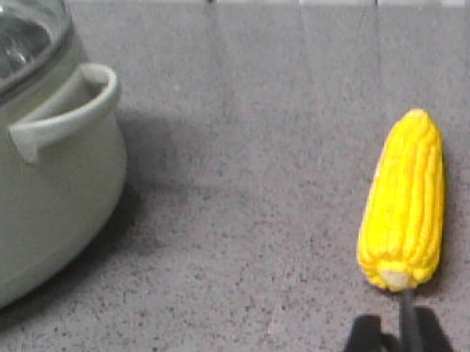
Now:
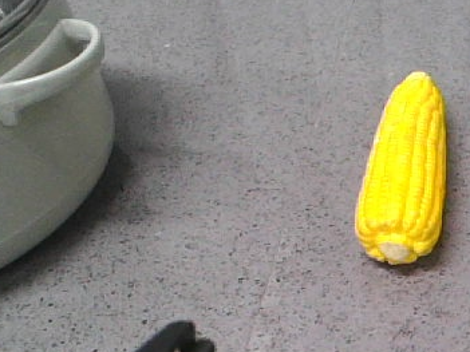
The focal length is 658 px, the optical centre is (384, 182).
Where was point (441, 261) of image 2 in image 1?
[440, 288]
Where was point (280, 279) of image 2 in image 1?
[285, 306]
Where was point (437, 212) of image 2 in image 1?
[436, 241]
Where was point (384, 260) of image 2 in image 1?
[386, 287]
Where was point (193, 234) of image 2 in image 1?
[201, 266]
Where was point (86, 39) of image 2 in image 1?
[104, 82]
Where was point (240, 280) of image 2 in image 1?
[247, 308]
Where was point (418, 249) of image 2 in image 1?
[418, 276]
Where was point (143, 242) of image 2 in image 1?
[154, 274]
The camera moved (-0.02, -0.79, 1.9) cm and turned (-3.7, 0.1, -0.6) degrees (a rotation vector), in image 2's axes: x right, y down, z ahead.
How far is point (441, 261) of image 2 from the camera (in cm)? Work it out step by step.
Match in image 1: (440, 288)
Lens distortion: small
Corrected for the turn = (440, 288) rotated by (3.7, -0.1, 0.6) degrees = (438, 245)
Disparity in y = 245 - 261 = -16 px
Pixels from centre = 245 - 182 = 63 px
Depth = (focal length * move down - pixels from centre * move ahead) / disparity = (658 * (-0.79) - 63 * 1.9) / (-16) = (-519.82 - 119.7) / (-16) = -639.52 / (-16) = 40.0 cm
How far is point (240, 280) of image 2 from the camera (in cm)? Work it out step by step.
Match in image 1: (247, 308)
Lens distortion: small
Corrected for the turn = (247, 308) rotated by (3.7, -0.1, 0.6) degrees = (246, 263)
Disparity in y = 263 - 280 = -17 px
Pixels from centre = 263 - 182 = 81 px
Depth = (focal length * move down - pixels from centre * move ahead) / disparity = (658 * (-0.79) - 81 * 1.9) / (-17) = (-519.82 - 153.9) / (-17) = -673.72 / (-17) = 39.6 cm
